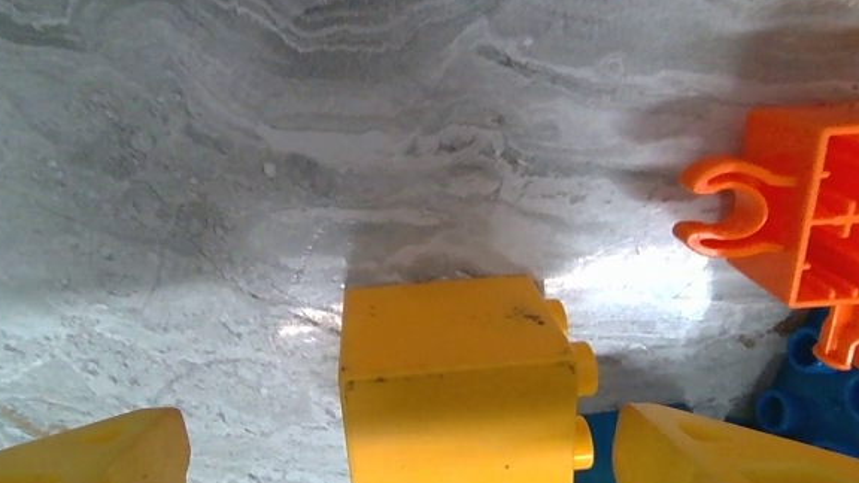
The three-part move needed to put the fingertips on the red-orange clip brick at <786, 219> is six centimetres right, three centimetres up and two centimetres forward.
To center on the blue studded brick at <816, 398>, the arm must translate right.
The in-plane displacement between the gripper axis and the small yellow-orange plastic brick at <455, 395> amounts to one centimetre right and one centimetre up.
